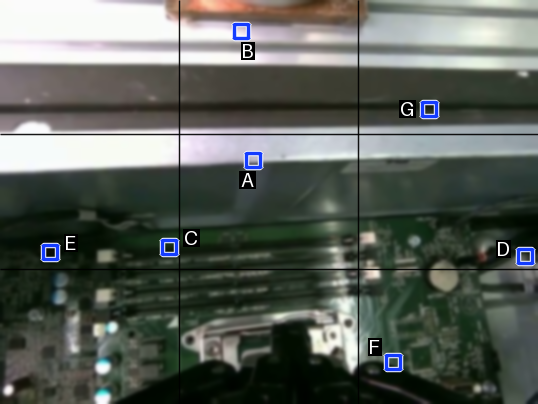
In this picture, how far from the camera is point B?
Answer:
25.2 cm
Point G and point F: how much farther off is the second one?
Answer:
13.8 cm
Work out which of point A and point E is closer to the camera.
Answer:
point A
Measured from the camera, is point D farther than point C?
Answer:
yes
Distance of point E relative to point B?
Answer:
20.1 cm
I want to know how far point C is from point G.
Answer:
16.6 cm
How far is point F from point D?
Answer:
13.9 cm
